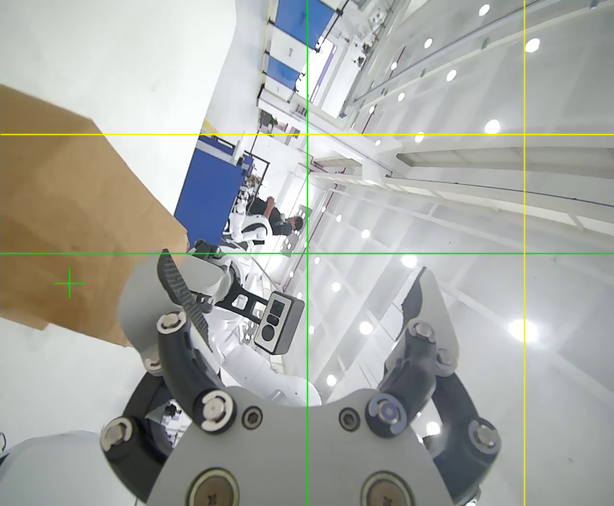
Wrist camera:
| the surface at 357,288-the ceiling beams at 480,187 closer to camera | the ceiling beams at 480,187 |
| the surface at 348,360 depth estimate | 953 cm |
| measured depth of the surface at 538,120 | 494 cm |
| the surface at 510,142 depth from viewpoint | 519 cm |
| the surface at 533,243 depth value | 549 cm |
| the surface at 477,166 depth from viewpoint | 645 cm |
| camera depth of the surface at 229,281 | 29 cm |
